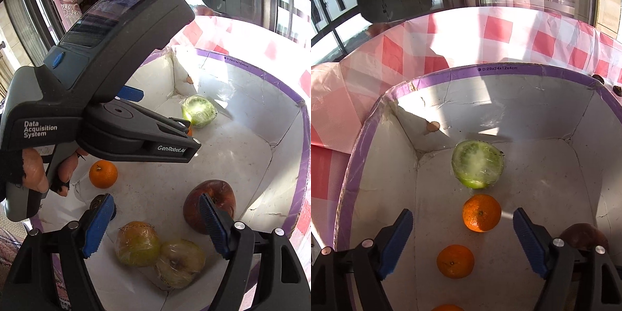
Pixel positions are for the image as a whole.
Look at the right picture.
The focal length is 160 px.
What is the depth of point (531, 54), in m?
0.26
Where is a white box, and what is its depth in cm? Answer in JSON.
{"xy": [516, 103], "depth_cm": 16.8}
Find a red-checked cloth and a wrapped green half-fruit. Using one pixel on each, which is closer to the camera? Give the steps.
Red-checked cloth: pixel (490, 33), depth ≈ 23.2 cm
Wrapped green half-fruit: pixel (477, 163), depth ≈ 17.8 cm
Depths: 17.8 < 23.2
Closer to the camera: wrapped green half-fruit
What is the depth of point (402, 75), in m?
0.20
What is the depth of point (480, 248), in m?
0.17
